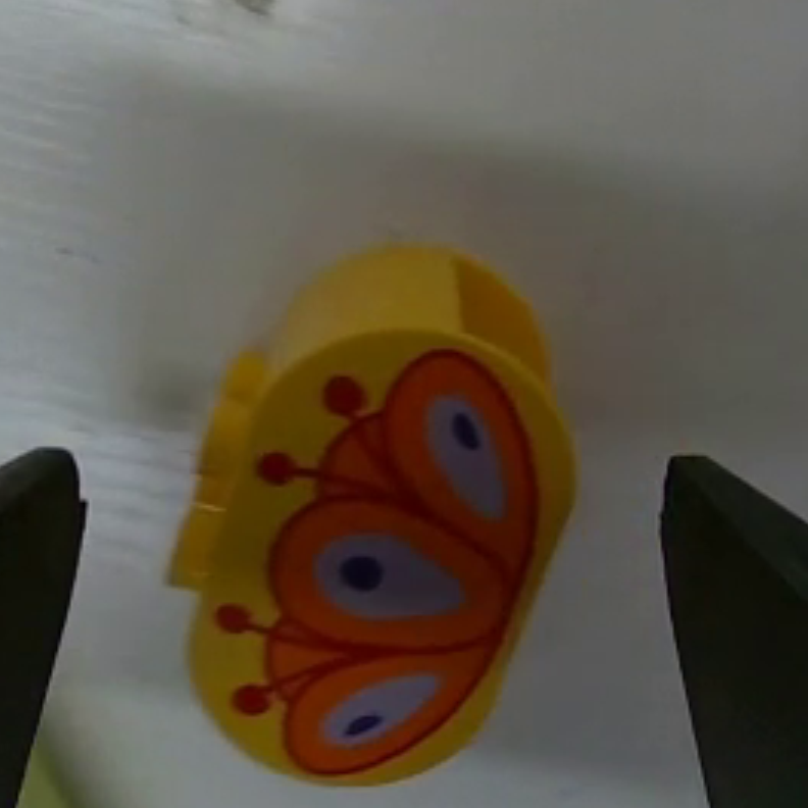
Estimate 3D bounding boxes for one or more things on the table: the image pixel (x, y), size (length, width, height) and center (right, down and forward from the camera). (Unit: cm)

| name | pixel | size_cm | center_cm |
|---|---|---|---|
| yellow butterfly toy block | [377, 515] | [6.2, 4.1, 3.1] | [-0.5, 1.2, 15.4] |

